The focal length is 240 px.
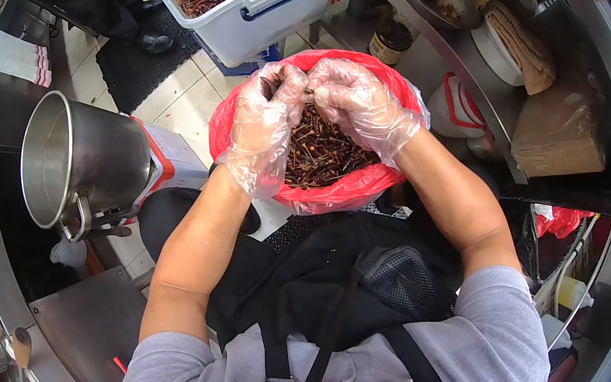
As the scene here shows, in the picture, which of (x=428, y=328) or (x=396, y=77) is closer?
(x=428, y=328)

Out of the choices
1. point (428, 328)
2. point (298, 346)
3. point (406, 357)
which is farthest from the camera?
point (298, 346)

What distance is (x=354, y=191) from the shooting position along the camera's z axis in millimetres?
363

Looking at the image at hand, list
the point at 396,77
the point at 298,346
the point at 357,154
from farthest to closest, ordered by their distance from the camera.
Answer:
the point at 357,154, the point at 396,77, the point at 298,346

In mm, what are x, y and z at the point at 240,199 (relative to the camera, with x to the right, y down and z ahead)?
(-80, 10, 292)

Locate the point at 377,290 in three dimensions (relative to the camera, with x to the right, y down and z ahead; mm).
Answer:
(108, 147, 327)

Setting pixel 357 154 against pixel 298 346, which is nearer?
pixel 298 346

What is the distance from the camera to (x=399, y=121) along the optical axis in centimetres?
26.6

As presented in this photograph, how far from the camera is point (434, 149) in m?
0.27

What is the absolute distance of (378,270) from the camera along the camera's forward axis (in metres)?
0.30

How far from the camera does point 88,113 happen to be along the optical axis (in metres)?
0.29

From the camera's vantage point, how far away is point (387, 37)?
0.52 metres

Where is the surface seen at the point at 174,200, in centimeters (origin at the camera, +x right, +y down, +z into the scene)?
(-22.3, 1.6, 37.2)

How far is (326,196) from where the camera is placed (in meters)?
0.36

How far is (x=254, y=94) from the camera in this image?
0.25 metres

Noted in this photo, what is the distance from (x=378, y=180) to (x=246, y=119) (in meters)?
0.22

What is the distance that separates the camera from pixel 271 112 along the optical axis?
0.24 m

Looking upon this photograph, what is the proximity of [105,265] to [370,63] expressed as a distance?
126.3 centimetres

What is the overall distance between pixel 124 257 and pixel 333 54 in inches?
44.55

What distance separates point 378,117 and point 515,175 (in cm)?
36.5

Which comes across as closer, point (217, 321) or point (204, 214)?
point (204, 214)

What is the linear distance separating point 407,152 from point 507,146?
0.900ft

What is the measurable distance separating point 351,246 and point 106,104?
1225mm
